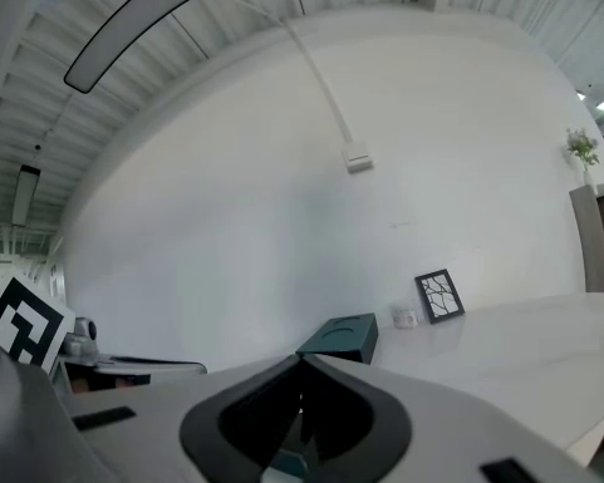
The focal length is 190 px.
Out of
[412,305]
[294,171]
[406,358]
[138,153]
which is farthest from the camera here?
[138,153]

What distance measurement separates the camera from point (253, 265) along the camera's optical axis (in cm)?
67.3

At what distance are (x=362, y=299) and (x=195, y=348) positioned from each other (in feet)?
2.405

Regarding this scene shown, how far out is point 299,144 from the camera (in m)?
0.691

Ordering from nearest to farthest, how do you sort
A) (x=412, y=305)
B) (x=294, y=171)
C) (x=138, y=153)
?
(x=412, y=305)
(x=294, y=171)
(x=138, y=153)

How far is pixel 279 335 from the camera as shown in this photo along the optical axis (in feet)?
2.035

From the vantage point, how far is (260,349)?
629 millimetres

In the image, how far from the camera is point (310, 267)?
2.052ft

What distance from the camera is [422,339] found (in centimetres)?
40.1

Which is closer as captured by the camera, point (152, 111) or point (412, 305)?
point (412, 305)

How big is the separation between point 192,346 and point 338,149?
3.314 feet

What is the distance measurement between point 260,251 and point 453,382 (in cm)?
64.0

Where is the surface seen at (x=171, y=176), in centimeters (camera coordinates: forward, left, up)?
(83.3, 65.9, 34.2)

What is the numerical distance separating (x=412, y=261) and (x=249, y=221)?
0.585m

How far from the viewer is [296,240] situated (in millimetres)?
647

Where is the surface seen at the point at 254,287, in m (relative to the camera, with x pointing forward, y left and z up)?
(0.662, 0.173, -0.168)

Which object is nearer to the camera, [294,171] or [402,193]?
[402,193]

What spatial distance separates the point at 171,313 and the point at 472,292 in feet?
4.000

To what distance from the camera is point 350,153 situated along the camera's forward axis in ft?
1.969

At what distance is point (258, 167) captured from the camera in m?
0.718

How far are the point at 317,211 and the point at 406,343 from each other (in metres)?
0.481

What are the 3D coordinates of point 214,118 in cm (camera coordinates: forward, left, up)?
(81.8, 43.3, 62.2)
